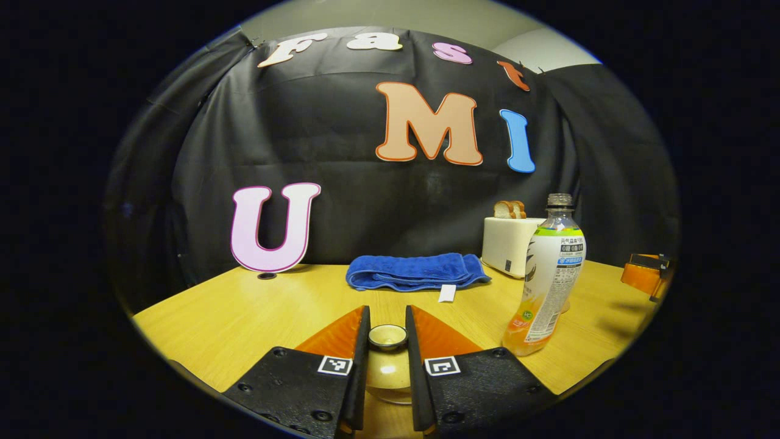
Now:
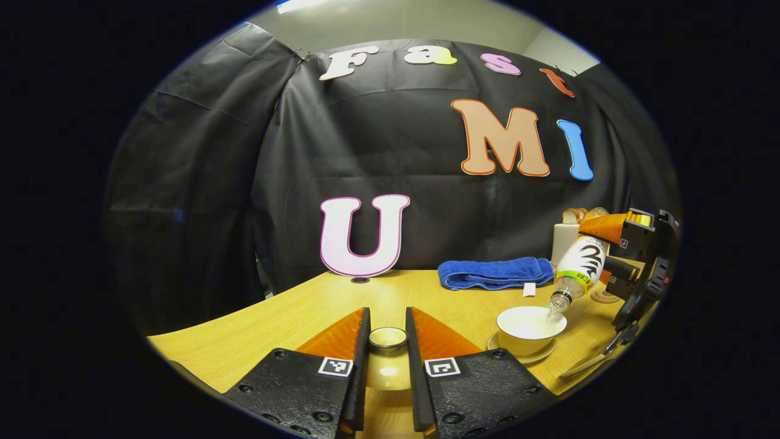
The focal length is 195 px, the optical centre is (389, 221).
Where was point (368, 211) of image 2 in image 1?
[278, 201]
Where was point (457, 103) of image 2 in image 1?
[384, 86]
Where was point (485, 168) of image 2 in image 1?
[403, 154]
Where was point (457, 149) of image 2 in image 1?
[375, 133]
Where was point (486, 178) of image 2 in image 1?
[406, 166]
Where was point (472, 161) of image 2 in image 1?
[389, 146]
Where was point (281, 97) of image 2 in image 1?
[217, 85]
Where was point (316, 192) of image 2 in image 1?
[230, 181]
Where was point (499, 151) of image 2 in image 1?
[423, 136]
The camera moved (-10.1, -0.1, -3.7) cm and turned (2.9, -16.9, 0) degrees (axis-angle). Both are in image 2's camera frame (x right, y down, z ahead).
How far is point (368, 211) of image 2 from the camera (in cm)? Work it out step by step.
In image 1: (278, 201)
Lens distortion: too large to triangulate
Depth by eye ≈ 62.8 cm
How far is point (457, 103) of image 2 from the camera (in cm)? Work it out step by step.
In image 1: (384, 86)
Lens distortion: too large to triangulate
Depth by eye ≈ 51.1 cm
